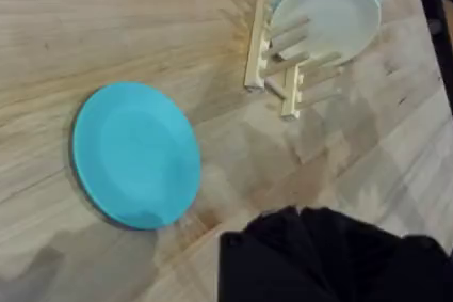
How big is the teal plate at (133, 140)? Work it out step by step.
Actual span ≈ 11.3 cm
Opposite edges: (112, 84), (159, 227)
Span in the image = sqrt((159 - 112)^2 + (227 - 84)^2) = 151 px
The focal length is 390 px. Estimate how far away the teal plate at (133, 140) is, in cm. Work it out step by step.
Distance = focal length * actual span / span in the image = 390 * 11.3 / 151 = 29.2 cm
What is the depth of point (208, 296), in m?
0.33
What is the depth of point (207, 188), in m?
0.35
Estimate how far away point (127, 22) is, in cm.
31.9
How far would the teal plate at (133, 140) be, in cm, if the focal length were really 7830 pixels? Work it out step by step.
Distance = focal length * actual span / span in the image = 7830 * 11.3 / 151 = 586.0 cm
